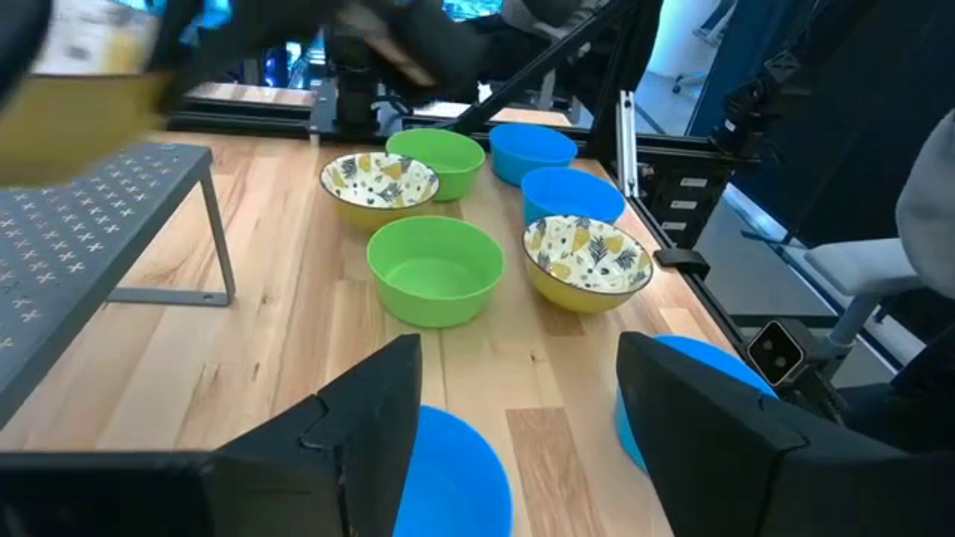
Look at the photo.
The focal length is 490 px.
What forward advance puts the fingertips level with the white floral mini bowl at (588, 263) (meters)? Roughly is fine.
The white floral mini bowl at (588, 263) lies ahead of the gripper tips, along the gripper axis, by 0.38 m.
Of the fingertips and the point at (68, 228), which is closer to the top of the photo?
The point at (68, 228) is closer to the top edge than the fingertips.
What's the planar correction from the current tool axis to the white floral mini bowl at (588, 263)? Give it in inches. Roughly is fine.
The sideways and vertical offset from the gripper's axis to the white floral mini bowl at (588, 263) is 4 in to the right and 4 in down.
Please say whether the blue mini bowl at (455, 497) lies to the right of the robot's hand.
no
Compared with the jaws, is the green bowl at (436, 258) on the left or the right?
To center on the green bowl at (436, 258), the arm must translate left.
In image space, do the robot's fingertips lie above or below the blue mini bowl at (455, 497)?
In the 2D image, the robot's fingertips are above the blue mini bowl at (455, 497).
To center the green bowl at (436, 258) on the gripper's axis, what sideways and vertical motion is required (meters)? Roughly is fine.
The in-plane displacement from the gripper axis to the green bowl at (436, 258) amounts to 0.06 m to the left and 0.10 m down.
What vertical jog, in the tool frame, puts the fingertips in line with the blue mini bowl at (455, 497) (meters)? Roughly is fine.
The up/down offset of the blue mini bowl at (455, 497) from the tool axis, in gripper coordinates, is 0.18 m down.
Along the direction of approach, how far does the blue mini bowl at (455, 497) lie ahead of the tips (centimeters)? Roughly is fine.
Moving straight along its axis, the tool tip reaches the level of the blue mini bowl at (455, 497) after 14 cm.
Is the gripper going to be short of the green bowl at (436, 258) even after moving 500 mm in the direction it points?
no
